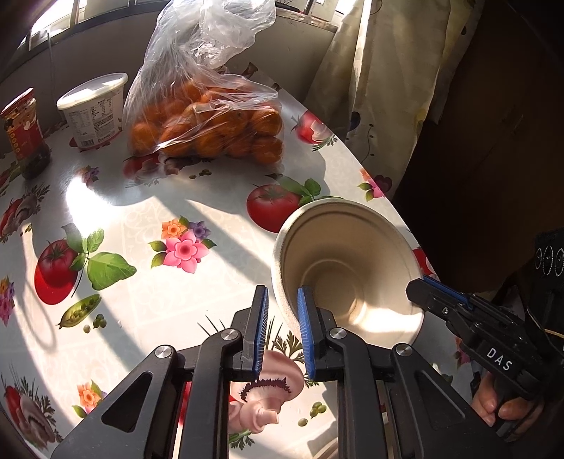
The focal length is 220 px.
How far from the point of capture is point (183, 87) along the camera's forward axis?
189mm

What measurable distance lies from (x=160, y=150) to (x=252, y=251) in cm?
16.8

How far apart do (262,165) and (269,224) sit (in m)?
0.09

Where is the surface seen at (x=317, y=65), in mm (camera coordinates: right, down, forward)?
(102, -477, 459)

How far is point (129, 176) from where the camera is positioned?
0.648ft

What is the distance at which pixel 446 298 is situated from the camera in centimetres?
12.0

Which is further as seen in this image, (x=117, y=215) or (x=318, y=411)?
(x=117, y=215)

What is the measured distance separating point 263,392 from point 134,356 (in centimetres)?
9.9

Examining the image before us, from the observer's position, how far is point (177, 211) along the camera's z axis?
0.627ft

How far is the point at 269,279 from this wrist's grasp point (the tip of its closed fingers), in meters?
0.05

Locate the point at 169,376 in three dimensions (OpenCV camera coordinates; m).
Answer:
(-0.038, 0.048, 0.056)

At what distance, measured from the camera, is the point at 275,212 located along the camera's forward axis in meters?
0.22

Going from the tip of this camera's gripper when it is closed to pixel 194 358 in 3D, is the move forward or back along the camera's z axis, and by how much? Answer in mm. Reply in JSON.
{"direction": "back", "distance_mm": 62}

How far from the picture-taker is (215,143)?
8.79 inches

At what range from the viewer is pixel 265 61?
0.40 m

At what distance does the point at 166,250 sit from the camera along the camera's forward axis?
167mm

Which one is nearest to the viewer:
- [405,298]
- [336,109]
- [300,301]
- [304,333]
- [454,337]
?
[304,333]

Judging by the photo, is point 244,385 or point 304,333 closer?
point 304,333

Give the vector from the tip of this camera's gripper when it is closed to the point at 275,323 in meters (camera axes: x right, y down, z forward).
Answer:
(-0.004, 0.032, 0.029)

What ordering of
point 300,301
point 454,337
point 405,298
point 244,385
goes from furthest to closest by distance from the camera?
point 454,337, point 405,298, point 244,385, point 300,301

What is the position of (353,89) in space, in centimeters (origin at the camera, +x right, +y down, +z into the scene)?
(14.9, -29.9, 35.0)

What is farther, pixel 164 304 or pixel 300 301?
pixel 164 304

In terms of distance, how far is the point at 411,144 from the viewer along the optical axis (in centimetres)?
35.2

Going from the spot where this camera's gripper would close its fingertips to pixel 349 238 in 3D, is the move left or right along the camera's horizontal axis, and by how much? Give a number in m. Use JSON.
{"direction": "right", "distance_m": 0.060}

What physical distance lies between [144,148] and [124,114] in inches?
2.02

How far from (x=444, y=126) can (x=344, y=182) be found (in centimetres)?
70.4

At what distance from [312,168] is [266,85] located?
0.22 metres
